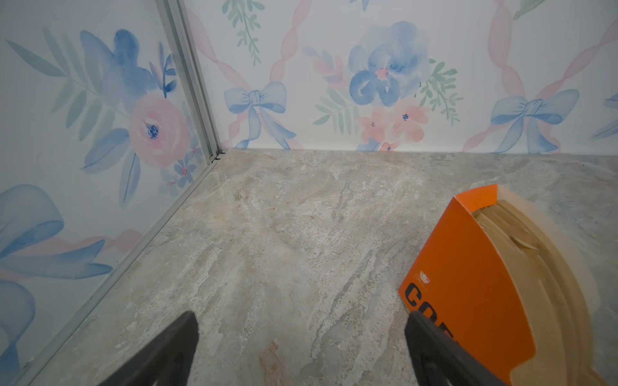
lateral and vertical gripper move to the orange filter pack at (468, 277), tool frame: Right 4.4 inches / down 0.8 inches.
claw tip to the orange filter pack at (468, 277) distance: 4.8 inches.
